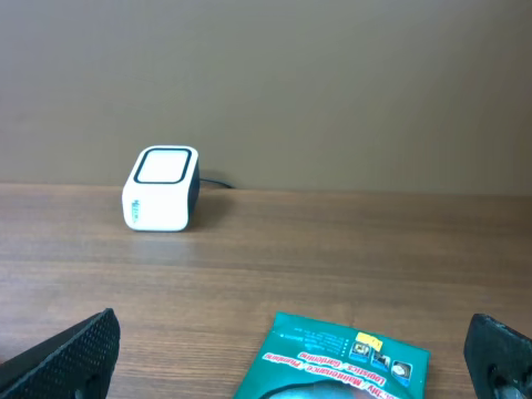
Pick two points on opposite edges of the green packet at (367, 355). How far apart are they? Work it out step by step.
Actual size ≈ 14.1 cm
Opposite edges: (257, 355), (429, 355)
Apparent size = 429 - 257 = 172 px
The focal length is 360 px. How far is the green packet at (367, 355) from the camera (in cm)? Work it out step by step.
Depth = focal length · actual size / apparent size = 360 · 14.1 / 172 = 29.5 cm
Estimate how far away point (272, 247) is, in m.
0.474
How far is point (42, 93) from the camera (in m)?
0.584
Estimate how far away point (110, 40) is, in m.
0.550
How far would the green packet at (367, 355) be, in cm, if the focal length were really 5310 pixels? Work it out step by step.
Depth = focal length · actual size / apparent size = 5310 · 14.1 / 172 = 435.3 cm
